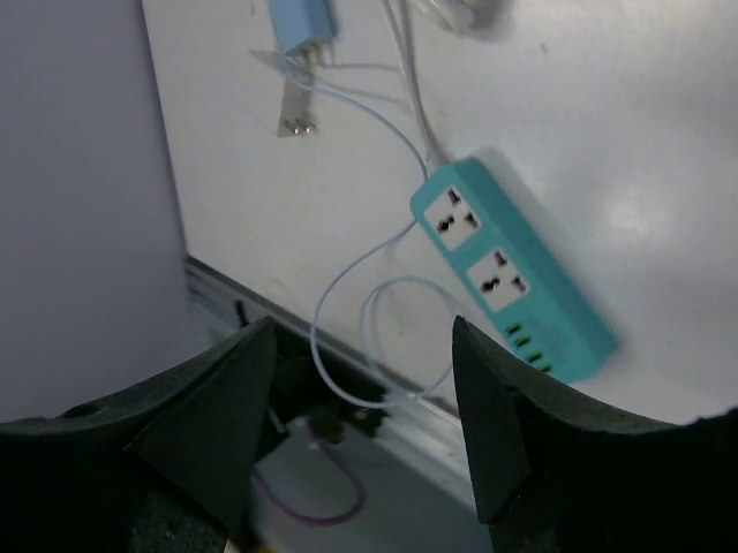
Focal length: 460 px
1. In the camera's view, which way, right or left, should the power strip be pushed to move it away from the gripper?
right
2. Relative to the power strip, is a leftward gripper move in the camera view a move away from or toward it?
away from
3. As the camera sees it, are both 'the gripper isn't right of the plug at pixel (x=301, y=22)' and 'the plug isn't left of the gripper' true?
no
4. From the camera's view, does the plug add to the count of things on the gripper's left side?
yes
